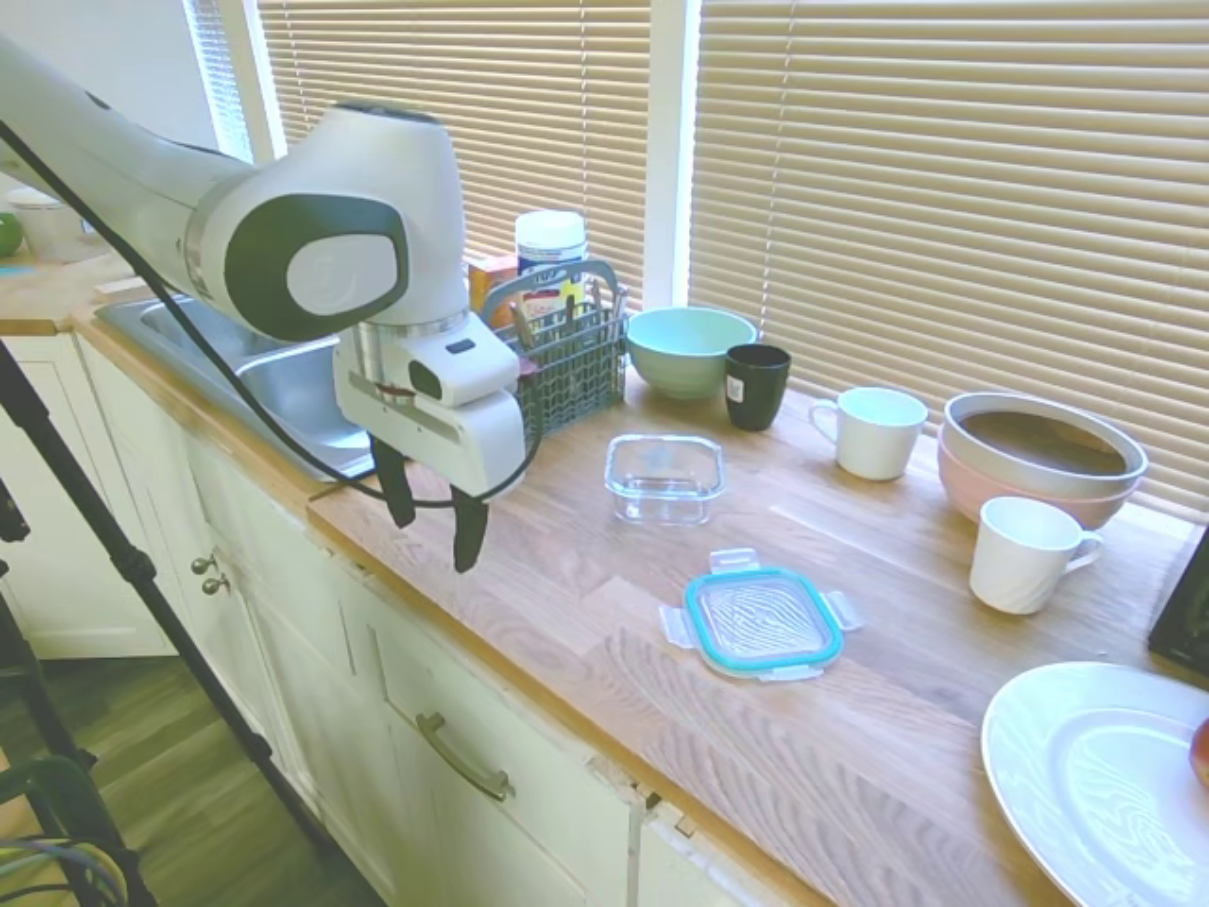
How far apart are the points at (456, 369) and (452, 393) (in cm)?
1.8
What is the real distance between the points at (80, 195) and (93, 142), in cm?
3.1
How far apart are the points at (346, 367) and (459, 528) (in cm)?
16.0
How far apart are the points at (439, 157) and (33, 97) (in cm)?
20.7
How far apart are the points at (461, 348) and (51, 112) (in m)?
0.250
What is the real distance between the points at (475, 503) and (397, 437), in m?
0.082
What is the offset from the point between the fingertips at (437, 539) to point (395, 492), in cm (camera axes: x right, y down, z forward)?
-3.6, -4.1, -0.2
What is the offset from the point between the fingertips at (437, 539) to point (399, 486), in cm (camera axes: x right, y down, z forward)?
-3.3, -4.6, -0.1
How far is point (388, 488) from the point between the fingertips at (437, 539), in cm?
6.2
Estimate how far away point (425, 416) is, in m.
0.546
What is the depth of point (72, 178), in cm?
40.7
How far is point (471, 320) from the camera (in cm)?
53.2
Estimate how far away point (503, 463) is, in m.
0.520
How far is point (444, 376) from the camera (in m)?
0.485
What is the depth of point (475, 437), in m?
0.499
